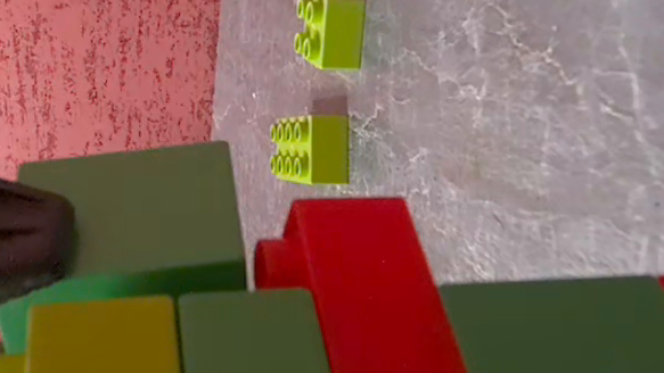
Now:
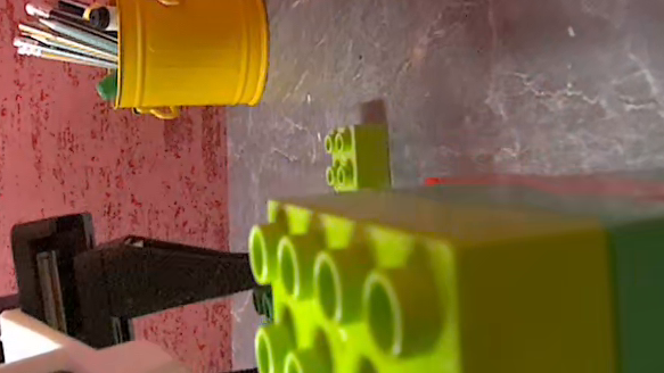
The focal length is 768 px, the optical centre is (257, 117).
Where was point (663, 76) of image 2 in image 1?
[650, 92]
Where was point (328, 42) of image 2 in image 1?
out of view
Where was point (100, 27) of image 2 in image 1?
out of view
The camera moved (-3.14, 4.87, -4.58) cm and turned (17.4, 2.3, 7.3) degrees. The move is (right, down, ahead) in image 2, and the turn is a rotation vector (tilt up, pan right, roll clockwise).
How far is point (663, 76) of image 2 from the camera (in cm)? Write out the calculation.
In image 1: (650, 92)
Lens distortion: small
Corrected for the turn = (650, 92) rotated by (-17.4, -2.3, -7.3) degrees = (630, 279)
Disparity in y = 279 - 76 = 203 px
Pixels from centre = 279 - 117 = 162 px
Depth = (focal length * move down - pixels from centre * move ahead) / disparity = (768 * 4.87 - 162 * (-4.58)) / 203 = (3740.16 - (-741.96)) / 203 = 4482.12 / 203 = 22.1 cm
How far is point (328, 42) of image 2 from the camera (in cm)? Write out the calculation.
In image 1: out of view, so can't triangulate
Estimated depth: about 47.5 cm
